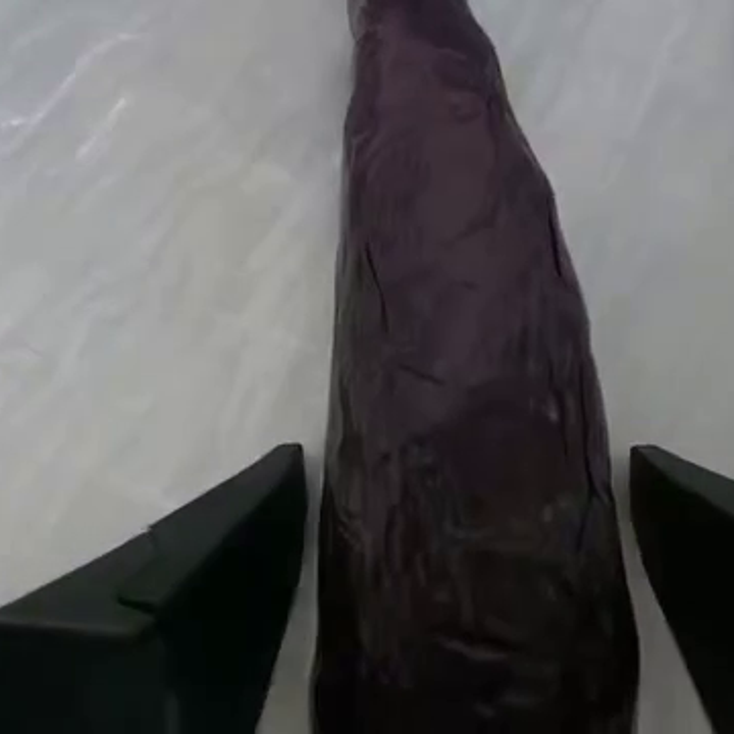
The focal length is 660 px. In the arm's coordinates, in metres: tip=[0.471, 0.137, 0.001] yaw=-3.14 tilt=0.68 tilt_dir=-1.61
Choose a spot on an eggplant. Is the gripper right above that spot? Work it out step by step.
Eggplant: pixel (453, 368)
Where the gripper would land: (468, 488)
Gap right in the image ≈ -0.005 m
Gap up in the image ≈ 0.009 m
Image right, in the arm's axes = (cos(yaw), sin(yaw)) = (cos(-3.14), sin(-3.14)) = (-1.000, -0.002)
Image up, in the arm's axes = (-sin(yaw), cos(yaw)) = (0.002, -1.000)
Move = gap right · image right + gap up · image up = -0.005 · (-1.000, -0.002) + 0.009 · (0.002, -1.000) = (0.005, -0.009) m
New position = tip + move = (0.471, 0.137) + (0.005, -0.009) = (0.476, 0.128) m
Distance to move = √(0.005² + (-0.009)²) = 0.010 m
Lined up (within 0.02 m)? 0.010 < 0.02, so yes
